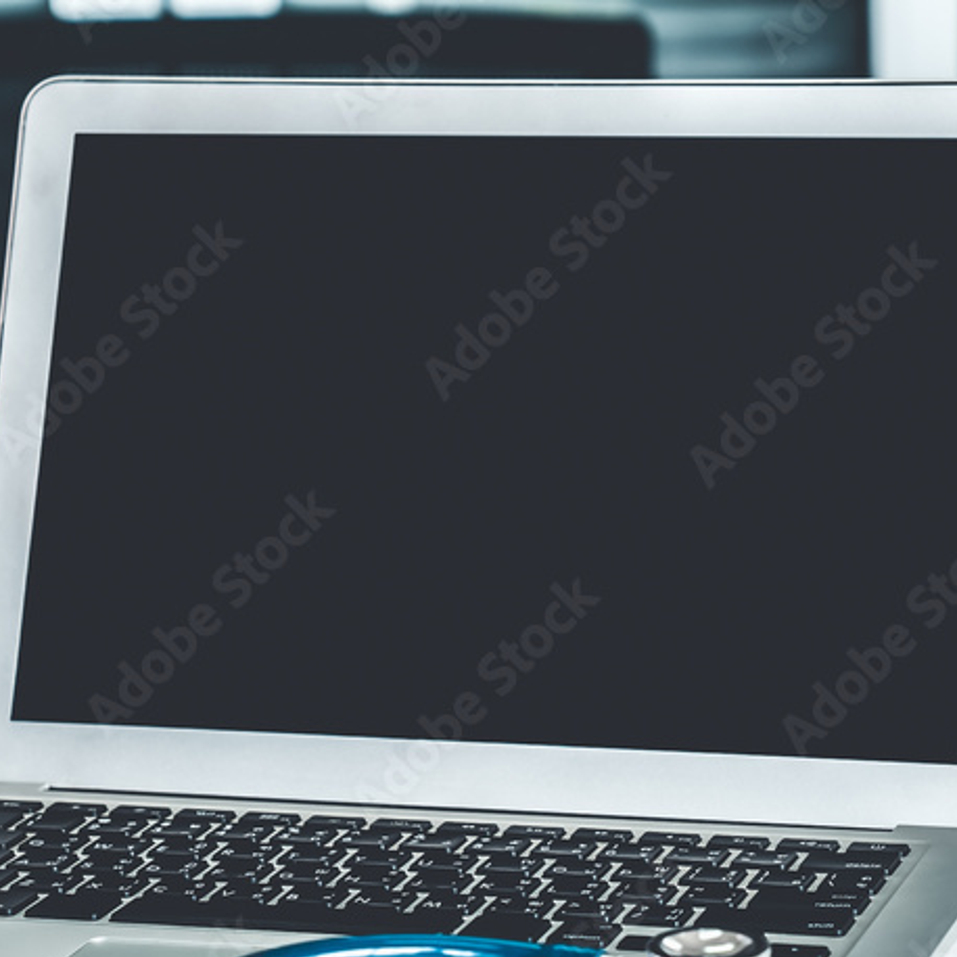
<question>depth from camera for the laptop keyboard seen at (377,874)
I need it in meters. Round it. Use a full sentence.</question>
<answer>The laptop keyboard seen at (377,874) lies at roughly 0.89 m from the camera.</answer>
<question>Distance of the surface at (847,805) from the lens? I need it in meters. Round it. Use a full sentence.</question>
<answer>From the look of it, the surface at (847,805) is 0.93 m from the camera.</answer>
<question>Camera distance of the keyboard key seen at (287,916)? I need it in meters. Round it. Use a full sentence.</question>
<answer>The range from the camera to the keyboard key seen at (287,916) is 0.86 m.</answer>
